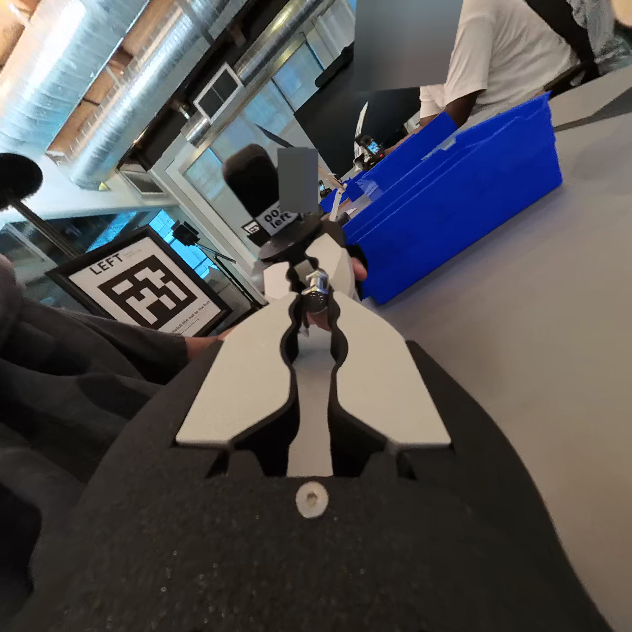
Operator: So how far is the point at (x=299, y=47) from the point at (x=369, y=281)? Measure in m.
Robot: 5.510 meters
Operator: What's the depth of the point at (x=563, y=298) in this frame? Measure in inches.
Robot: 8.1 inches
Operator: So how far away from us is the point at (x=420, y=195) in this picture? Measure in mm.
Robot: 320 millimeters
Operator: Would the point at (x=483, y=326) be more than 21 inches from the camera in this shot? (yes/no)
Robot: no
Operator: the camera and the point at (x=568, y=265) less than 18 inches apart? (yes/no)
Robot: yes
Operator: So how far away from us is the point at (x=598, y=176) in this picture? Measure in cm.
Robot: 29.3 centimeters
